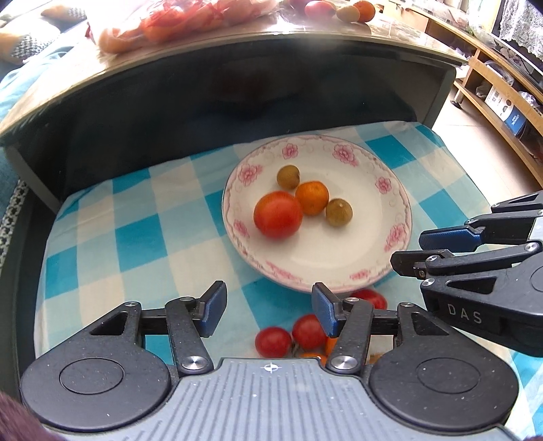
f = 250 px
the point at (x=89, y=232) z distance from camera (m): 0.238
the point at (x=195, y=190) observed depth (m): 0.273
range to the point at (x=410, y=194) (m): 0.266
far object the point at (x=441, y=129) vs the point at (x=252, y=215): point at (x=441, y=129)
dist the point at (x=441, y=129) to the point at (x=195, y=190) (m): 0.972
